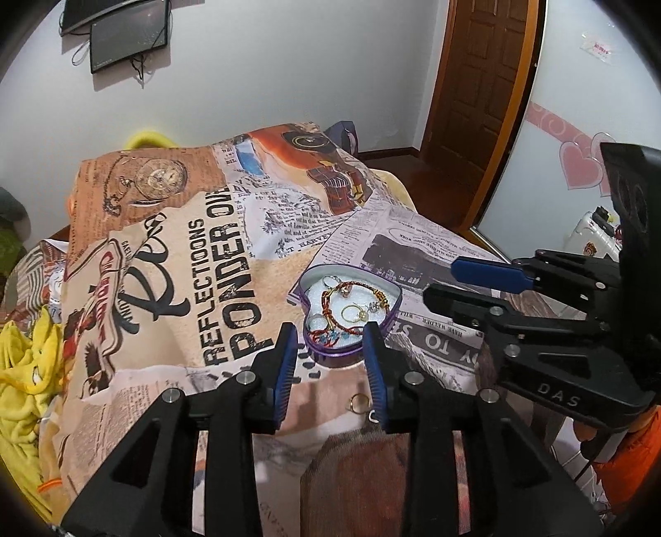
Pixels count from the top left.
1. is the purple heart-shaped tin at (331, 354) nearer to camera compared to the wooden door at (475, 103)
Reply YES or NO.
YES
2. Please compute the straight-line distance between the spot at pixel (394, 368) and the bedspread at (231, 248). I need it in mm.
about 271 mm
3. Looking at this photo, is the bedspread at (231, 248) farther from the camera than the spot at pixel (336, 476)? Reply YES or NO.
YES
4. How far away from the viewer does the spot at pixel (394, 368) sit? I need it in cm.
about 8.5 cm
